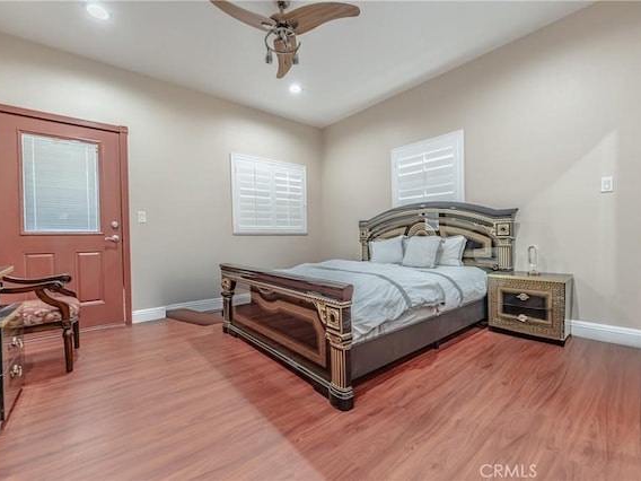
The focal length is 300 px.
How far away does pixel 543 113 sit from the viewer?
283 cm

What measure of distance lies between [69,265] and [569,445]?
4.24m

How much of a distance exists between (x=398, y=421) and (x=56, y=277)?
249 cm

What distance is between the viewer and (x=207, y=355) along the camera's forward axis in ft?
8.16

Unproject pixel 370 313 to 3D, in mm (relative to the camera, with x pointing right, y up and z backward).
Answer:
(313, -449, -1814)

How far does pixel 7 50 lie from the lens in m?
2.89

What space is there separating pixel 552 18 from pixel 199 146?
13.5 ft

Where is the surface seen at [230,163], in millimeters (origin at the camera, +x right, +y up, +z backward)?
(-1280, 1109, -4308)

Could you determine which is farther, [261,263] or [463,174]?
[261,263]

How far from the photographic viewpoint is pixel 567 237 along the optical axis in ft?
8.85

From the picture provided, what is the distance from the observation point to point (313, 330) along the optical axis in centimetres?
189

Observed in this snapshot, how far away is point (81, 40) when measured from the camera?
2976 mm

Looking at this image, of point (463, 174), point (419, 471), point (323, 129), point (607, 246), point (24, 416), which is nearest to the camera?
point (419, 471)

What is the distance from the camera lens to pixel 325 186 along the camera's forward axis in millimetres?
5426

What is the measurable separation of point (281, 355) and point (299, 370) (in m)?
0.24

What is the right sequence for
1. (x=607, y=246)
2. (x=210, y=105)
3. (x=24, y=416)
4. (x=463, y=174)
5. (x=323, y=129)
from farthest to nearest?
1. (x=323, y=129)
2. (x=210, y=105)
3. (x=463, y=174)
4. (x=607, y=246)
5. (x=24, y=416)

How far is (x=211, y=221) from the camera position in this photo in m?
4.16

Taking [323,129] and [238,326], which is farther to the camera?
[323,129]

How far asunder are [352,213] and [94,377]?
3787 mm

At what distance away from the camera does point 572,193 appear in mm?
2657

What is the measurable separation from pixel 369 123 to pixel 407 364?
12.1 ft

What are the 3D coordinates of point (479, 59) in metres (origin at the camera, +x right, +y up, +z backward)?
(1.79, 2.04, -3.28)

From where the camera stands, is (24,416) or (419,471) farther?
(24,416)
